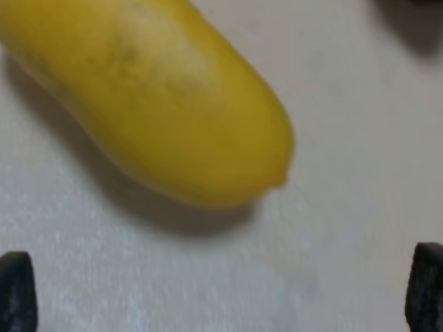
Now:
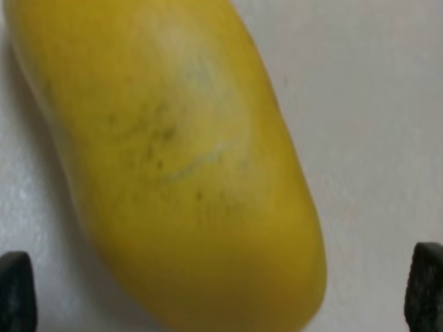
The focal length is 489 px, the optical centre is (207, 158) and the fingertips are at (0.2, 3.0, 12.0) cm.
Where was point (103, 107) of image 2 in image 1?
[82, 55]
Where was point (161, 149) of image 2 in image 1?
[131, 66]
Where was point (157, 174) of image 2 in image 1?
[135, 84]
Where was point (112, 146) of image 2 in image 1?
[99, 79]
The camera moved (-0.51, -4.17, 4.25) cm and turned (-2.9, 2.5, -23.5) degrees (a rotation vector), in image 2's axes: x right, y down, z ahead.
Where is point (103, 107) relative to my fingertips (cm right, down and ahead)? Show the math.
Same point in image 1: (82, 55)
Lens distortion: small
Without the rotation = (82, 55) rotated by (2.9, -2.5, 23.5) degrees = (116, -19)
Disparity in y = -19 − 107 = -126 px
Pixels from centre = -19 − 158 = -177 px
Depth = (focal length × move down − pixels from centre × move ahead) / disparity = (489 × (-4.17) − (-177) × 4.25) / (-126) = (-2039.13 − (-752.25)) / (-126) = -1286.88 / (-126) = 10.2 cm
Right of the camera = (x − centre x) × depth / focal length = (103 − 207) × 10.2 / 489 = -2.2 cm
Down from the camera = (y − centre y) × depth / focal length = (107 − 158) × 10.2 / 489 = -1.1 cm
Offset = (right, down, depth) − fingertips = (-2.2, -1.1, 10.2) − (0.2, 3.0, 12.0) = (-2.4, -4.1, -1.8) cm
If I closed now, would that point be between the fingertips? no
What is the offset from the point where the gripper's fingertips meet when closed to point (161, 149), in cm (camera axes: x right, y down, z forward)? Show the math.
Same point in image 1: (131, 66)
Lens distortion: small
Without the rotation = (131, 66) rotated by (2.9, -2.5, 23.5) degrees = (158, 13)
Disparity in y = 13 − 149 = -136 px
Pixels from centre = 13 − 158 = -145 px
Depth = (focal length × move down − pixels from centre × move ahead) / disparity = (489 × (-4.17) − (-145) × 4.25) / (-136) = (-2039.13 − (-616.25)) / (-136) = -1422.88 / (-136) = 10.5 cm
Right of the camera = (x − centre x) × depth / focal length = (161 − 207) × 10.5 / 489 = -1.0 cm
Down from the camera = (y − centre y) × depth / focal length = (149 − 158) × 10.5 / 489 = -0.2 cm
Offset = (right, down, depth) − fingertips = (-1.0, -0.2, 10.5) − (0.2, 3.0, 12.0) = (-1.2, -3.2, -1.5) cm
If I closed now, would that point be between the fingertips? no
